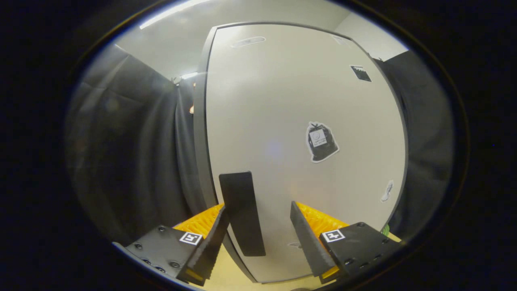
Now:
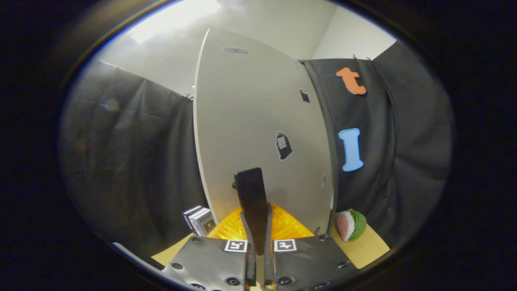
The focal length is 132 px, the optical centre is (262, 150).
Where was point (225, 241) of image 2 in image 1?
on the gripper
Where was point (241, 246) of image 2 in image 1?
on the gripper
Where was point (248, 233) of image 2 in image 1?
on the gripper
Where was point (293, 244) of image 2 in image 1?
on the gripper
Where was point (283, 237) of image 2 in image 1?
on the gripper
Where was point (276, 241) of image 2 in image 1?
on the gripper
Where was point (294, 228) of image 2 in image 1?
on the gripper
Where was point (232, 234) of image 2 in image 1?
on the gripper
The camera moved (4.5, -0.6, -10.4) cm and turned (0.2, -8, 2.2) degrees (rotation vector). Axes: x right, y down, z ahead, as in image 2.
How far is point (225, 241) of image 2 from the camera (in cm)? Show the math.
Same point in image 1: it moves with the camera, so can't triangulate
Depth by eye ≈ 5.9 cm
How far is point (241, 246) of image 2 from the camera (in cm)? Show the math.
Same point in image 1: it moves with the camera, so can't triangulate
Depth by eye ≈ 5.6 cm
